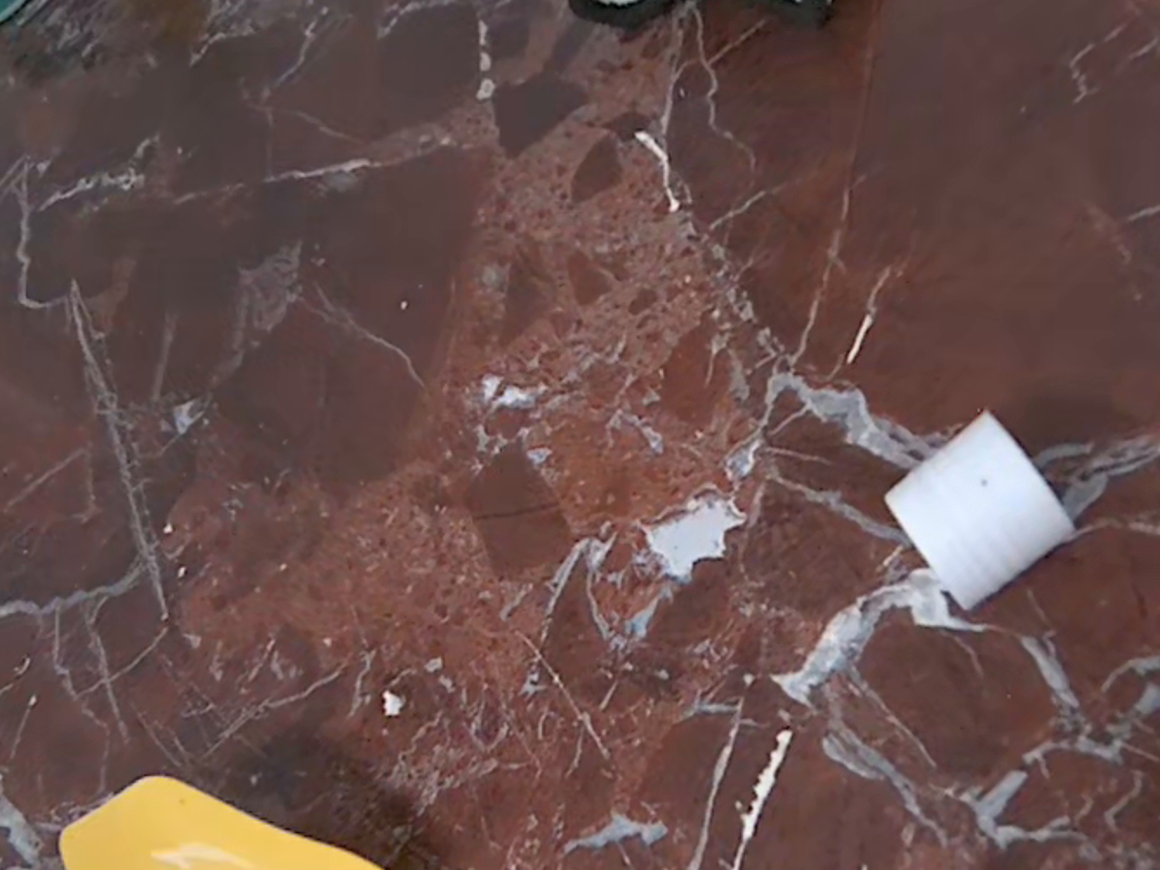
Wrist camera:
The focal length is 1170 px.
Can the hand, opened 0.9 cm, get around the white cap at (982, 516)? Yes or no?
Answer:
no
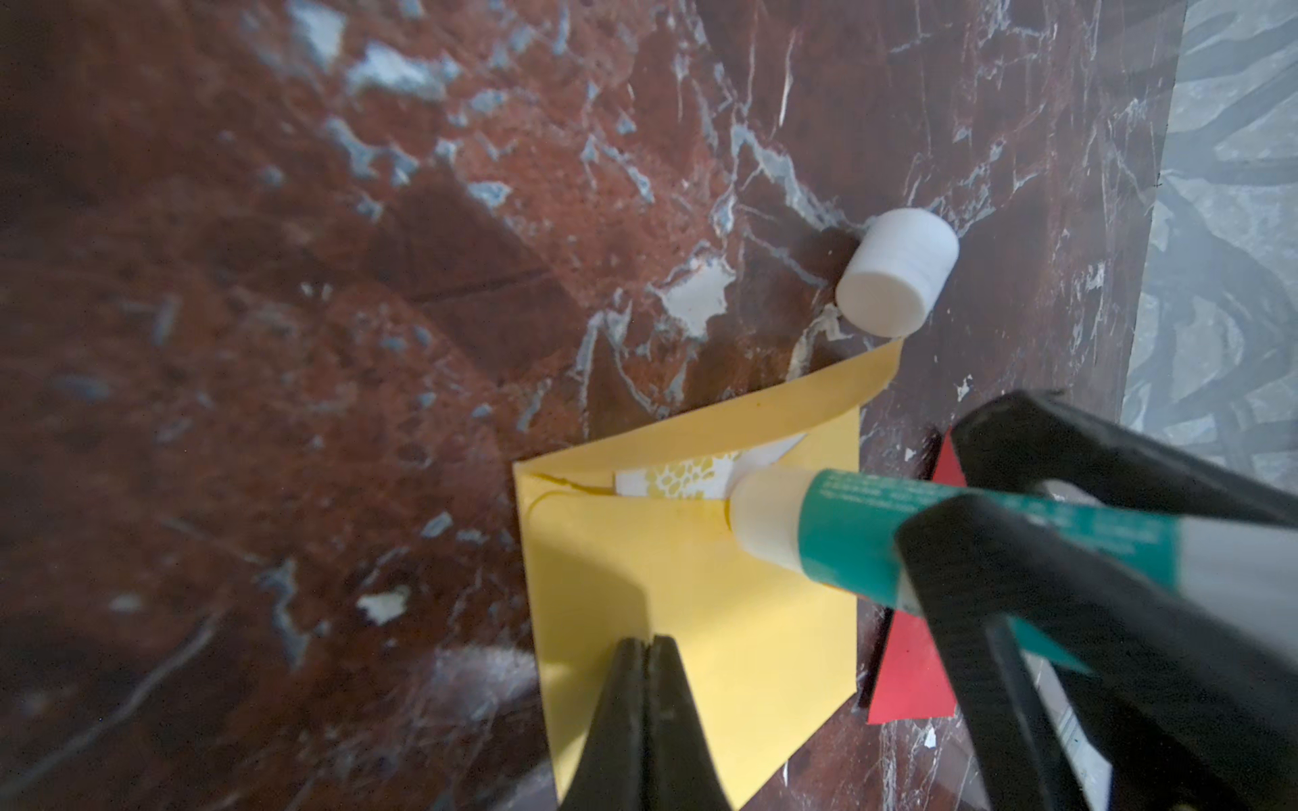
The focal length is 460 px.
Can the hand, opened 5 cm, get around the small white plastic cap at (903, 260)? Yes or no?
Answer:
yes
